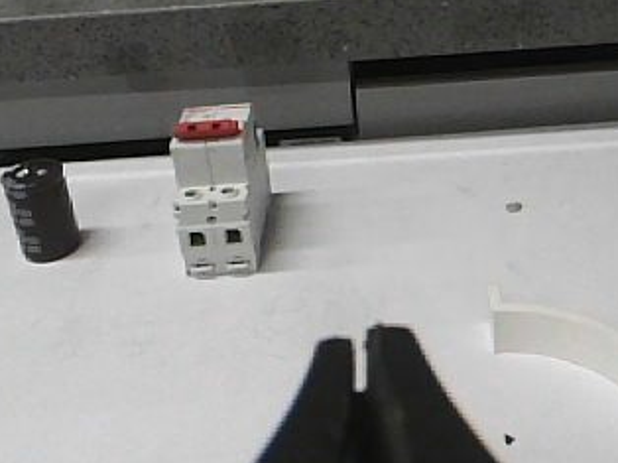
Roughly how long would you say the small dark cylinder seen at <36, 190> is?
5.1 centimeters
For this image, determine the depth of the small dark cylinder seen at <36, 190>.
48.1 centimeters
